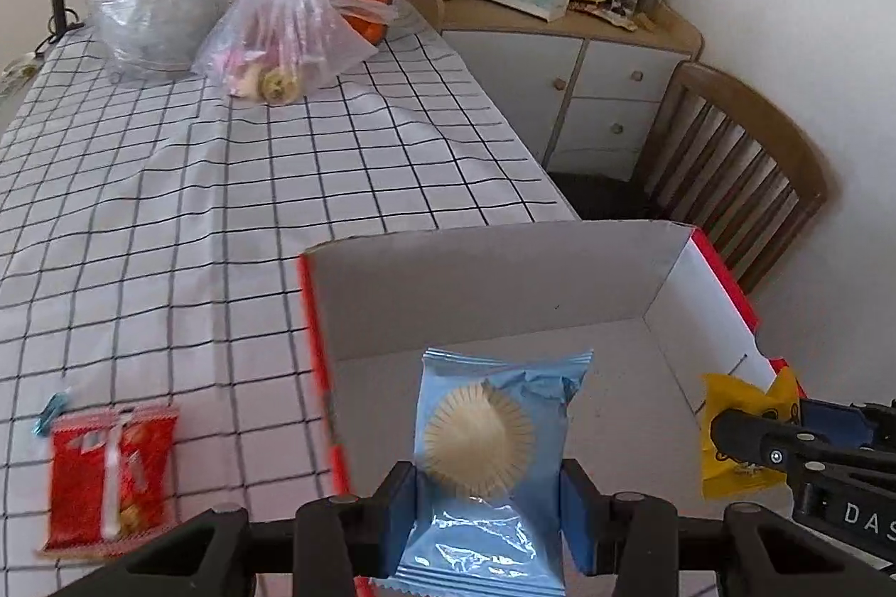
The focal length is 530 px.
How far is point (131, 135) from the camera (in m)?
0.481
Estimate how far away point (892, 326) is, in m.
0.745
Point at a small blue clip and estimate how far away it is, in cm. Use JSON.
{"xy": [49, 414], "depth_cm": 27.9}
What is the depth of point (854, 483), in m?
0.129
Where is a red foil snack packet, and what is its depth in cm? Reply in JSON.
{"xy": [112, 483], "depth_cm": 24.7}
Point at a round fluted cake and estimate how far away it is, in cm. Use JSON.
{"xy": [492, 470], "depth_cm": 13.6}
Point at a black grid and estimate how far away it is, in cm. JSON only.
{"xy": [207, 214], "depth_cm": 42.7}
